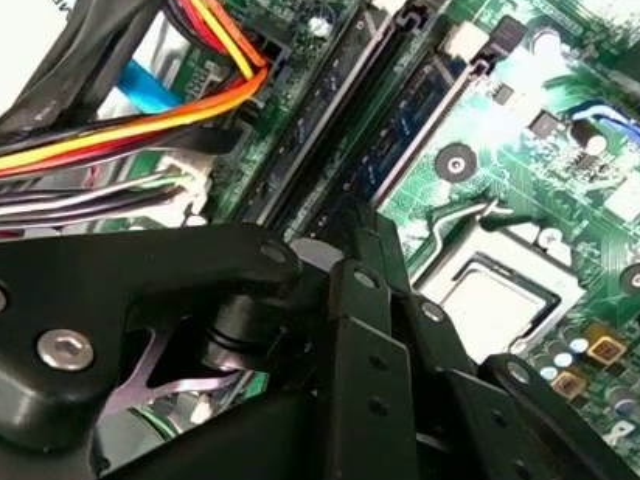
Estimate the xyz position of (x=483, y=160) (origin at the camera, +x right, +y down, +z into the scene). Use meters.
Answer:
(0.047, -0.023, 0.179)

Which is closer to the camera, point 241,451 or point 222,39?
point 241,451

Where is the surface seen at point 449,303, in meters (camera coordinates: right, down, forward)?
(0.042, 0.021, 0.197)

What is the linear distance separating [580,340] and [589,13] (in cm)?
10.2

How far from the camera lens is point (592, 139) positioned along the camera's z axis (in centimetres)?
16.3

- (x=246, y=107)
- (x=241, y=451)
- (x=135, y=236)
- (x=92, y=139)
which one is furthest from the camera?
(x=246, y=107)

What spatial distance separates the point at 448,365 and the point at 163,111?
77 mm

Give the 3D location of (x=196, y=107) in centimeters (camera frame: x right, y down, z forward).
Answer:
(-2.6, -2.8, 13.2)

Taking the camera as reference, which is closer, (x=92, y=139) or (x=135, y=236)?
(x=135, y=236)

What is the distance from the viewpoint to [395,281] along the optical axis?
13.8 centimetres

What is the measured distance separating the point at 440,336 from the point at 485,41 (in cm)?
7.0

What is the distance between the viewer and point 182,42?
6.61 inches

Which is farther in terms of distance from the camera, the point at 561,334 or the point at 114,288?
the point at 561,334

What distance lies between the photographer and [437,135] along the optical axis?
17.5cm

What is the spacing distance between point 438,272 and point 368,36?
79mm

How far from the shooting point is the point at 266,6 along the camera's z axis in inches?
6.21

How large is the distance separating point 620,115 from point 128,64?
11.8 cm

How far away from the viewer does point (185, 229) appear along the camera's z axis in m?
0.110

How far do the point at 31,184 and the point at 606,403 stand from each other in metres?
0.205

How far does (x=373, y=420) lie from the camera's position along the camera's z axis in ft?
0.264

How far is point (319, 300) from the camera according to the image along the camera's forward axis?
11.9 cm

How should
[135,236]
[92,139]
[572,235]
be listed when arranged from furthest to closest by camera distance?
[572,235] → [92,139] → [135,236]

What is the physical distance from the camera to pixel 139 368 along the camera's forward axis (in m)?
0.098
